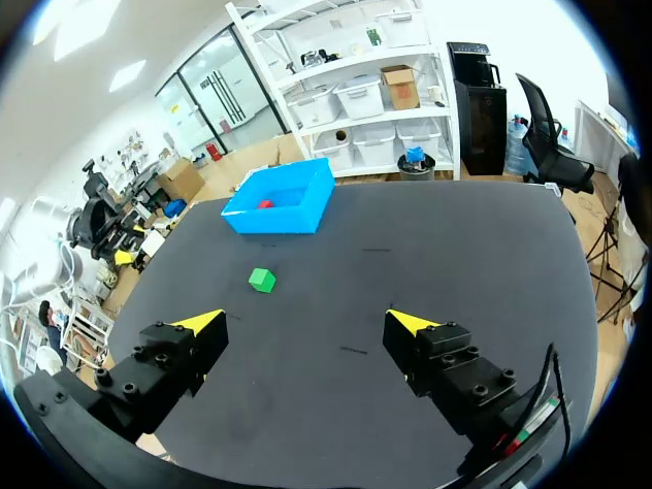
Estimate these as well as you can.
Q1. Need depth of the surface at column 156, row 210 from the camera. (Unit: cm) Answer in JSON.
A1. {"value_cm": 310.1}

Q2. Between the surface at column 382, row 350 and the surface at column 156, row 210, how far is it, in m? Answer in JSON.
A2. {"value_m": 4.345}

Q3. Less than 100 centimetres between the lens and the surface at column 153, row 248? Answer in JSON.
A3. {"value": false}

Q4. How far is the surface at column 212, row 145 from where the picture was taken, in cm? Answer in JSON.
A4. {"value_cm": 347.7}

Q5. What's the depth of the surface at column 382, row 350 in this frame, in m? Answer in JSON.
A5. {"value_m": 0.240}

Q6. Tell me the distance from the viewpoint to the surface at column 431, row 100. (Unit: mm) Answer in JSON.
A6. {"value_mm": 1059}

